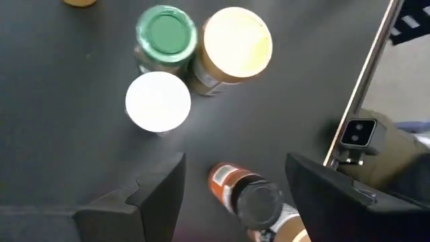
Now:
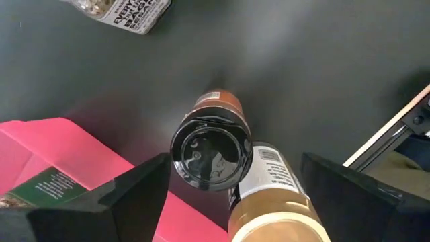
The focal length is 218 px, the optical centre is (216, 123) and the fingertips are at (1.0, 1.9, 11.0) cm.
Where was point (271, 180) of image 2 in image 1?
[287, 213]
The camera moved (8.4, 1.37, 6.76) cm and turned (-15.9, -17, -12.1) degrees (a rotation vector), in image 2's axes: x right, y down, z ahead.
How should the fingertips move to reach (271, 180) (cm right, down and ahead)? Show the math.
Match in image 1: (287, 213)
Lens distortion: small
With the camera's turn undone = (287, 213) rotated by (15.9, 17, 12.1) degrees = (342, 175)
Shift in x = 342 - 271 = 71 px
Pixels from centre = 342 - 216 = 126 px
Depth = (focal length * move right - pixels from centre * move ahead) / shift = (218 * 8.4 - 126 * 6.76) / 71 = (1831.2 - 851.76) / 71 = 979.44 / 71 = 13.8 cm
Right of the camera = (x - centre x) * depth / focal length = (271 - 216) * 13.8 / 218 = 3.5 cm
Down from the camera = (y - centre y) * depth / focal length = (180 - 123) * 13.8 / 218 = 3.6 cm
Offset = (right, down, depth) - fingertips = (3.5, 3.6, 13.8) - (1.0, 1.9, 11.0) = (2.5, 1.7, 2.8) cm
Between the fingers? no
